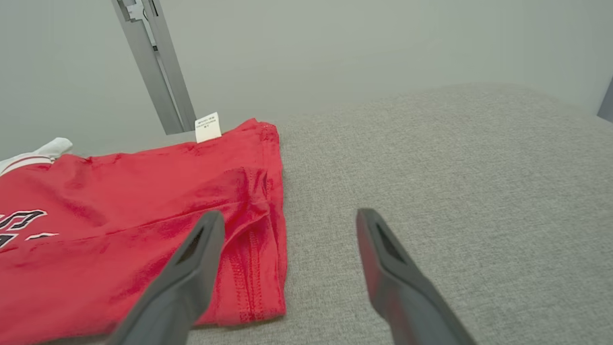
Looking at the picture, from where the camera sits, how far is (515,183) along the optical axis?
25.8 cm

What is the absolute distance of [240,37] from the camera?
2.068 feet

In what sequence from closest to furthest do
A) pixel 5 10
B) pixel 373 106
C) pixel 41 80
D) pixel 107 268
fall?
pixel 107 268 → pixel 373 106 → pixel 5 10 → pixel 41 80

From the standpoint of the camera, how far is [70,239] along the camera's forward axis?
21.4cm

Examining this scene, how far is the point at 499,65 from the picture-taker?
2.420 feet

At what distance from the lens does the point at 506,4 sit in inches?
26.52

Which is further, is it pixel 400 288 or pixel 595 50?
pixel 595 50

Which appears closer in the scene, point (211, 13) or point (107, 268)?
point (107, 268)

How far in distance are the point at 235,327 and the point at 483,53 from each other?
0.75 m

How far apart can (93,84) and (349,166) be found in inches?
23.31

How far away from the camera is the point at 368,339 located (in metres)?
0.17

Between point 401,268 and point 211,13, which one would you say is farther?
point 211,13

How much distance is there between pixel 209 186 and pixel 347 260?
103mm

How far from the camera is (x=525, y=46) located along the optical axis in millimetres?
723

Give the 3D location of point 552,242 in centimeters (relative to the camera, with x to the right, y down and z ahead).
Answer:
(14.9, 4.3, 21.0)

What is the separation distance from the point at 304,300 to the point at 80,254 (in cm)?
15.2

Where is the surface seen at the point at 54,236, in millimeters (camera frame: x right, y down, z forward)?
(-183, 46, 223)

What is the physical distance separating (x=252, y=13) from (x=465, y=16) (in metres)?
0.41

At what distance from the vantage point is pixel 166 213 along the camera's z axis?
0.721 ft

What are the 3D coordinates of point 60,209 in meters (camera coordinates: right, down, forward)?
(-0.212, 0.032, 0.266)

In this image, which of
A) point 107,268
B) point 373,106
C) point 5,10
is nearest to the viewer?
point 107,268

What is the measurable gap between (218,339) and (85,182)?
223mm

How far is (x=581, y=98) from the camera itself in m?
0.81
